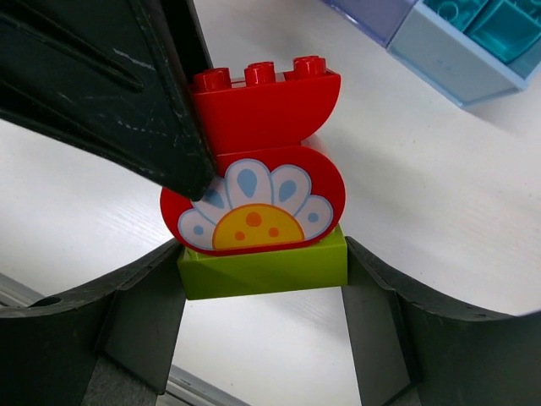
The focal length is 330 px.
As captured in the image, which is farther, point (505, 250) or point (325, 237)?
point (505, 250)

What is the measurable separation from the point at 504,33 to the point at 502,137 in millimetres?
76

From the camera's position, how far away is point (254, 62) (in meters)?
0.26

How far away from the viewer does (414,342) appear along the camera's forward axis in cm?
6.5

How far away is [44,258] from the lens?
0.30 meters

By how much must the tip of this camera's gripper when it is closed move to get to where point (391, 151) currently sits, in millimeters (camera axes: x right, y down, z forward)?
(94, -57, 107)

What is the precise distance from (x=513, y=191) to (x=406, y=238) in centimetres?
8.7

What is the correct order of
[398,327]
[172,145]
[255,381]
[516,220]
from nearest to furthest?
[398,327], [172,145], [516,220], [255,381]

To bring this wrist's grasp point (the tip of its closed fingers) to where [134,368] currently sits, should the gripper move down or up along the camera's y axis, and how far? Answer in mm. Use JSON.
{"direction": "down", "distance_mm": 26}

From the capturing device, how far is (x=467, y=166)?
25.1 centimetres

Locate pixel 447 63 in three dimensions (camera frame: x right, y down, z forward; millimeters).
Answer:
(104, -84, 202)

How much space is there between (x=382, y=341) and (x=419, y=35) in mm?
183

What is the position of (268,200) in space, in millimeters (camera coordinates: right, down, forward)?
(-3, 0, 112)

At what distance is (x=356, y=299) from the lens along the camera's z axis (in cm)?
11.3

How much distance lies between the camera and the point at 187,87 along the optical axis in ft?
0.31

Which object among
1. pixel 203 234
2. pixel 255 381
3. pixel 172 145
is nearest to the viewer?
pixel 172 145

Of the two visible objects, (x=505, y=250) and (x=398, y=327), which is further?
(x=505, y=250)

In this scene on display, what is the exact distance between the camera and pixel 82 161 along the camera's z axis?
285 millimetres

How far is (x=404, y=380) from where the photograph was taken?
7.0 centimetres

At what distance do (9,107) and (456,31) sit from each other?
0.643 feet

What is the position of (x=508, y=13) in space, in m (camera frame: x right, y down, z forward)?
(0.138, -0.112, 0.197)

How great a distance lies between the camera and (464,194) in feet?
0.83

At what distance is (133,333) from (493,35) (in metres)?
0.25

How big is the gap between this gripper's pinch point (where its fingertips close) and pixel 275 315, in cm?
15.7

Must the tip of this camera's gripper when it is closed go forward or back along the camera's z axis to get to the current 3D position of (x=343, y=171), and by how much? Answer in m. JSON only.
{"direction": "forward", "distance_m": 0.113}

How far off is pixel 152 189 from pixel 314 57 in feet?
0.72
